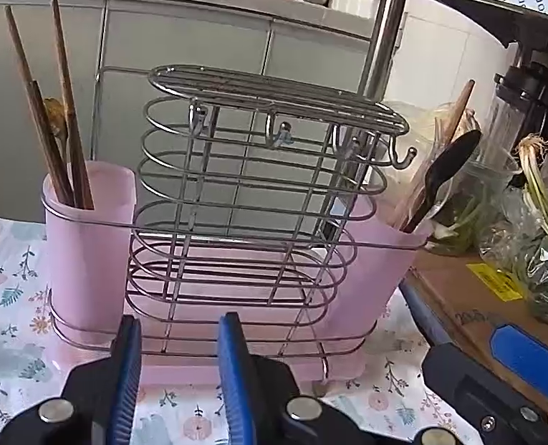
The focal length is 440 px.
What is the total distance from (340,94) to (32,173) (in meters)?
0.94

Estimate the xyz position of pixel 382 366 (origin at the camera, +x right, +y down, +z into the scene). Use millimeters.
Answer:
(111, 140, 415)

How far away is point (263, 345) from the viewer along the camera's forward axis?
352 mm

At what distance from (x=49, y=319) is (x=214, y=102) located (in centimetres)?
26.3

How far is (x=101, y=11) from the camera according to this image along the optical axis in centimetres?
83.9

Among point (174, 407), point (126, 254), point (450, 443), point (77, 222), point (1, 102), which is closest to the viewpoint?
point (450, 443)

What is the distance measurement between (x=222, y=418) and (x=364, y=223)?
18.3 centimetres

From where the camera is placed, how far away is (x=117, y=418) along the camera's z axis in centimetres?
8.0

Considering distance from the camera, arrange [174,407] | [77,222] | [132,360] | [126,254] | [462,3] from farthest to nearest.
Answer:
[462,3] → [174,407] → [126,254] → [77,222] → [132,360]

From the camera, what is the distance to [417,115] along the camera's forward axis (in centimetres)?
67.2

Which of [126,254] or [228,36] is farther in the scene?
[228,36]

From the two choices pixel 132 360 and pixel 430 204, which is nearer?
pixel 132 360

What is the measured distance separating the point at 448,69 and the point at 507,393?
40.35 inches

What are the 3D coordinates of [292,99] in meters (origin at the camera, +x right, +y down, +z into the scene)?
(0.012, -0.070, 0.248)

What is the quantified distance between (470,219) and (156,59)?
750 millimetres

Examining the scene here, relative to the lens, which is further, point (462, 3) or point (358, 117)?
point (462, 3)

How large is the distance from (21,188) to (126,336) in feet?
3.48

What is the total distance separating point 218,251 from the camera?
440mm

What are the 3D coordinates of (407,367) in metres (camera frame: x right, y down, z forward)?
(0.140, 0.144, 0.418)

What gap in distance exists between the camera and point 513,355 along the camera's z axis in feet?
0.60

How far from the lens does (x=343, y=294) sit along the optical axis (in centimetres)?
34.1

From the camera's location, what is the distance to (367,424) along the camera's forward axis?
0.35 meters

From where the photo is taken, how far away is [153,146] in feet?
3.48
